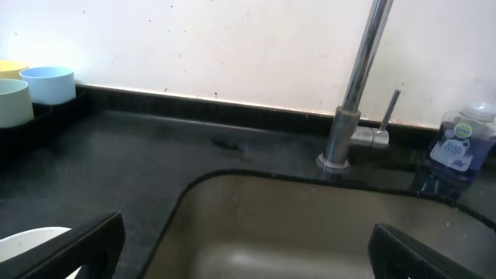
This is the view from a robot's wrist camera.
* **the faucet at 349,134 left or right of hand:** right
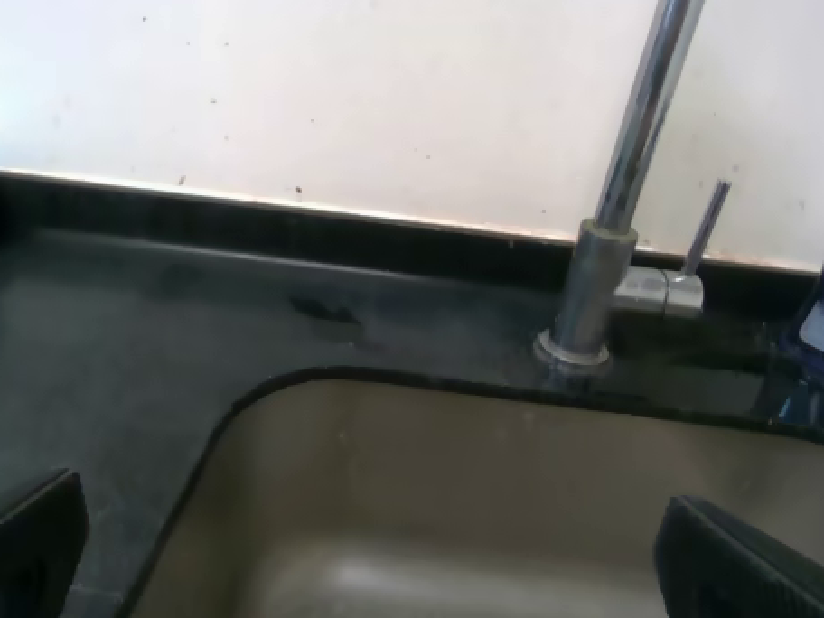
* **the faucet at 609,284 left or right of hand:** right
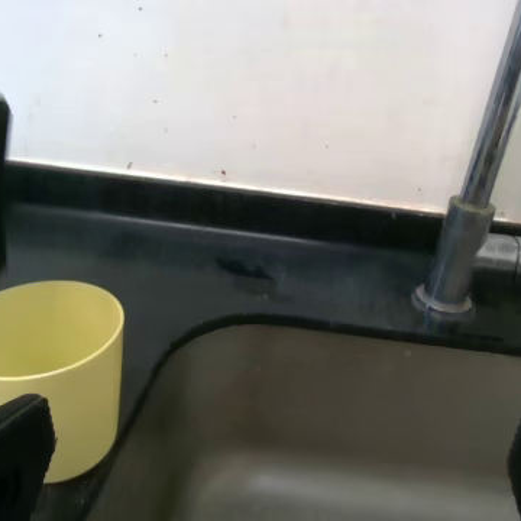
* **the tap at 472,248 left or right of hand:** right
